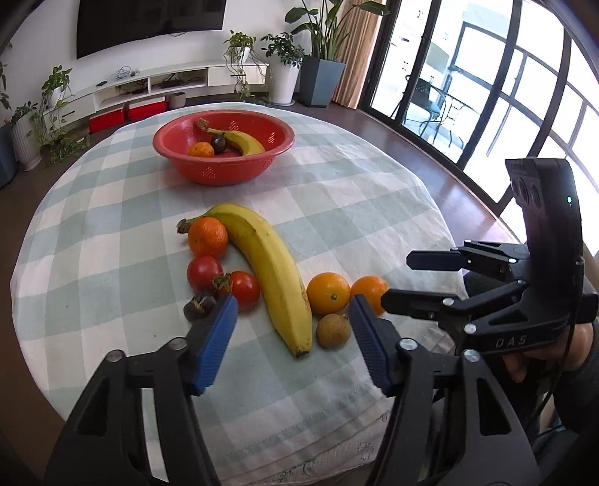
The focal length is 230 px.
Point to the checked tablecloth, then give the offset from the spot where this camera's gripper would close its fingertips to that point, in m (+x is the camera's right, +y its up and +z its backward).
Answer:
(337, 209), offset (0.058, 0.073, -0.160)

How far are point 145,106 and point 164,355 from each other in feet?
7.070

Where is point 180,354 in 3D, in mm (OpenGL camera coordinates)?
(-38, -40, -66)

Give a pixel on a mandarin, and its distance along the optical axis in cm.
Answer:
(207, 237), 19.3 cm

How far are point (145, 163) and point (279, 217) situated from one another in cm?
23.7

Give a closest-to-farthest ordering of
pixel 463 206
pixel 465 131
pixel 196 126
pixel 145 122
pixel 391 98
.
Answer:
1. pixel 196 126
2. pixel 145 122
3. pixel 463 206
4. pixel 465 131
5. pixel 391 98

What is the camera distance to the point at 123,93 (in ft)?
4.339

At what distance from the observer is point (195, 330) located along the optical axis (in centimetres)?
8.3

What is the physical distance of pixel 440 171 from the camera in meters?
1.737

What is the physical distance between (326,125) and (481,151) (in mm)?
1929

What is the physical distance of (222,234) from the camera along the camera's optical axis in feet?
0.654

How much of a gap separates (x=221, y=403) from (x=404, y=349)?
133mm

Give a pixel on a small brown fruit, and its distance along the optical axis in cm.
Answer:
(333,330), 16.3 cm

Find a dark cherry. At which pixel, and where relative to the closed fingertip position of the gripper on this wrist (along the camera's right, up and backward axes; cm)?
[198,306], offset (-6.9, -1.5, -2.5)

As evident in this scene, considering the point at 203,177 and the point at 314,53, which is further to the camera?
the point at 314,53

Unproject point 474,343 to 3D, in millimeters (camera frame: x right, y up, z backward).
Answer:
(94, -53, -82)

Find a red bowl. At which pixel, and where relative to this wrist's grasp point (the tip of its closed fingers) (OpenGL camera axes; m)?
[224,171], offset (-0.075, 0.111, -0.115)

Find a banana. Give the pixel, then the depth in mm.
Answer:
(269, 269), 183 mm

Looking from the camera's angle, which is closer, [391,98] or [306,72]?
[306,72]

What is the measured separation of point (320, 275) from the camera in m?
0.186

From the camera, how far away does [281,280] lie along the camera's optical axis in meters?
0.175

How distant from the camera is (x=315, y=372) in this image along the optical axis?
155 millimetres

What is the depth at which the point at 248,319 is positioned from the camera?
180mm
